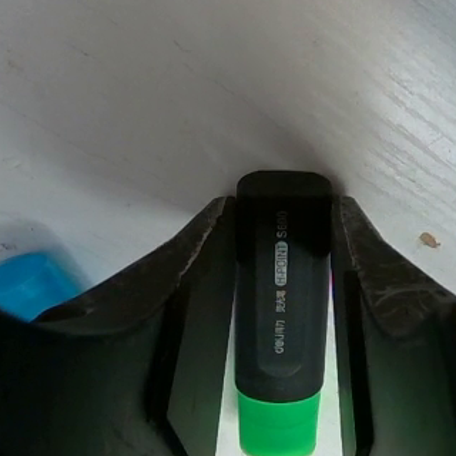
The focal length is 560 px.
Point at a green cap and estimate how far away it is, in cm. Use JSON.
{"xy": [278, 432], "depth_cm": 16.6}
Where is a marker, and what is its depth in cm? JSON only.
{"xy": [281, 205], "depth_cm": 14.1}
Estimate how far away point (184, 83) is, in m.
0.132
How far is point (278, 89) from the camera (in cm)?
13.3
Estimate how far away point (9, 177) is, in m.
0.143
